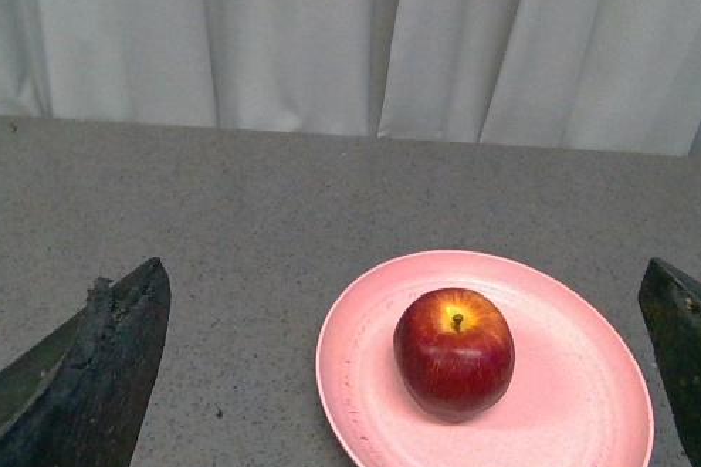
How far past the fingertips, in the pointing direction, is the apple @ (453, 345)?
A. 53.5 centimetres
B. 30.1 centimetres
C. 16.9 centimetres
C
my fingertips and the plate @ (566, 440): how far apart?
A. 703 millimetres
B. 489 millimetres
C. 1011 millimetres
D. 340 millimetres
D
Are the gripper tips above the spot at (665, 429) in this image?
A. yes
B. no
A
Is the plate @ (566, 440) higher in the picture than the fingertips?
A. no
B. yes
A
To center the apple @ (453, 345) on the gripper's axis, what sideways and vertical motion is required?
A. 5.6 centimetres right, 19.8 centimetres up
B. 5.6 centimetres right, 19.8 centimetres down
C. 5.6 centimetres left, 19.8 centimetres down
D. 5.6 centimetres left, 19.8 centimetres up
B
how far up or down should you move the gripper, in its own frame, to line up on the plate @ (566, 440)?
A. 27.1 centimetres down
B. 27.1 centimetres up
A
